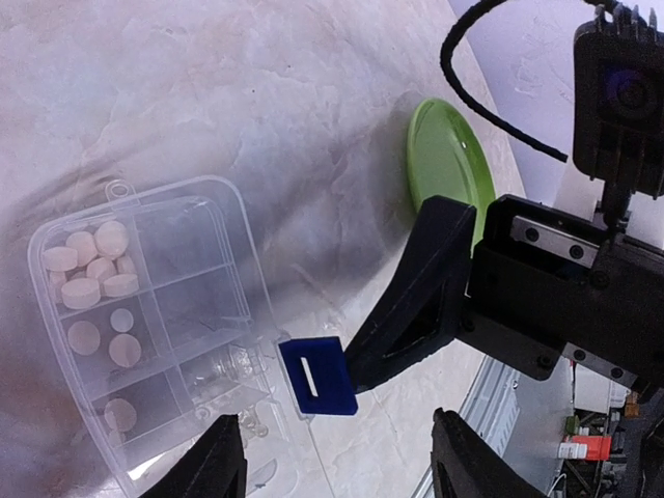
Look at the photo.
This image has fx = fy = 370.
1. Depth of the point at (621, 80) from the viewer in inches?
2.6 inches
2. i need the depth for the point at (130, 335)
In inches, please.
4.4 inches
3. What distance is the point at (403, 297) from the camera at in inches?
4.5 inches
4. Which of the point at (346, 19) or the point at (523, 314) is the shorter distance from the camera?
the point at (523, 314)
5. Please tell me the depth of the point at (453, 296) as seen from the camera. In inches, please.
5.6 inches
